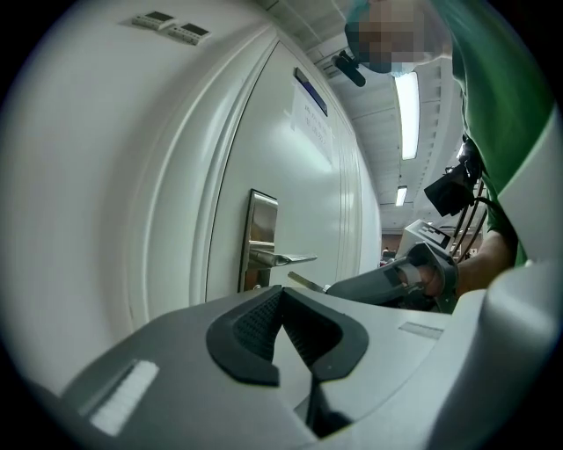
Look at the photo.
How far does the camera sit from the plate near (259,236)?
=> 0.247 m
Estimate the camera's range to pixel (284,113).
=> 0.320 m
i need the depth for pixel (383,166)
=> 2.002 m
Depth to pixel (241,130), please.
=> 0.223 m
Can you estimate how far pixel (284,113) is from the plate near (259,236)?
=> 0.357 m
